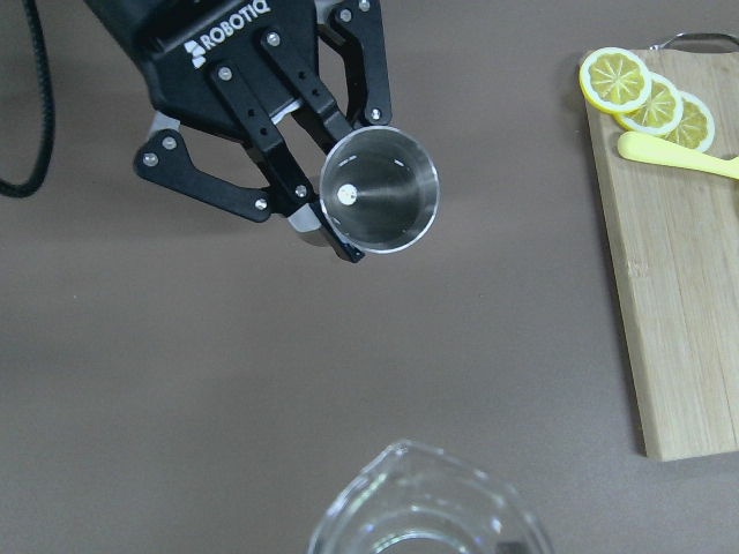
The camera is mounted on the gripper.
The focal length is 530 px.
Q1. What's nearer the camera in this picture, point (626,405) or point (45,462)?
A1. Point (45,462), I think.

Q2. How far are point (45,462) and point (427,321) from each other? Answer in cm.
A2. I get 27.8 cm.

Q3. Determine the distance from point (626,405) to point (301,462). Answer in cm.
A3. approx 24.8 cm

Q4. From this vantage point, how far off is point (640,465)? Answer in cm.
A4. It's about 40.2 cm away.

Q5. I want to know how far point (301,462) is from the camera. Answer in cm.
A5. Approximately 37.3 cm.

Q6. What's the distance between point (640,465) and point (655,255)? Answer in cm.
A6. It's about 16.1 cm.

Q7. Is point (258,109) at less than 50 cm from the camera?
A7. Yes

